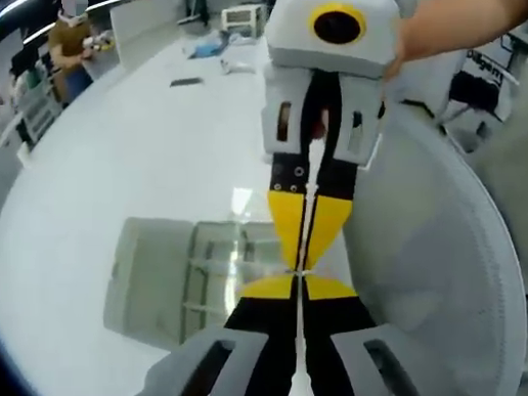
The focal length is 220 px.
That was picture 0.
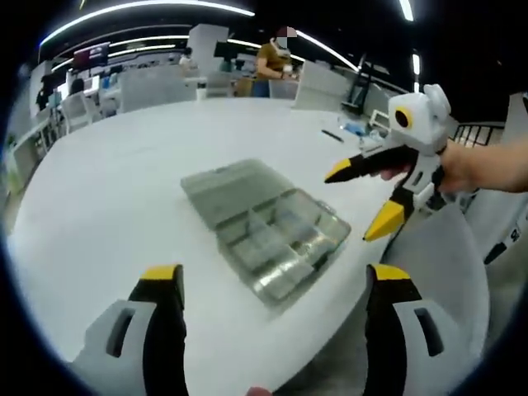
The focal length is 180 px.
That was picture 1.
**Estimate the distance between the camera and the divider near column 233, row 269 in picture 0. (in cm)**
27.6

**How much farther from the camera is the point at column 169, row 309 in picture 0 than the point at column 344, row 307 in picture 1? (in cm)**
3.0

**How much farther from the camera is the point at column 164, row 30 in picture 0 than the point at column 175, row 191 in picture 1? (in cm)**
69.0

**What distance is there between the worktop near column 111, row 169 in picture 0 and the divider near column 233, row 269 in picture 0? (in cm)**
36.0

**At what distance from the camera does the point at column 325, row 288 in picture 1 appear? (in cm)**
21.0

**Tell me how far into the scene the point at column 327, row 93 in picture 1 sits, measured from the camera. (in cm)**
129.5

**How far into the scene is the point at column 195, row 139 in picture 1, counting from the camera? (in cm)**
48.5

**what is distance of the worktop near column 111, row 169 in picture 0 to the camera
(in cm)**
39.8

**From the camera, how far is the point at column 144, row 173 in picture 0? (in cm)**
38.4

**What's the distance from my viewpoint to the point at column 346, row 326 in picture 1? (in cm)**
17.1

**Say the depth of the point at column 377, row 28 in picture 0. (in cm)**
7.0

